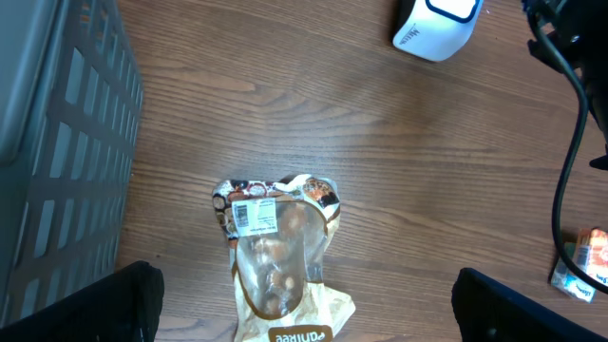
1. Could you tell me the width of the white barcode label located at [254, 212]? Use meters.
0.047 m
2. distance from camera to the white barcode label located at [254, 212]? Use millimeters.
341 mm
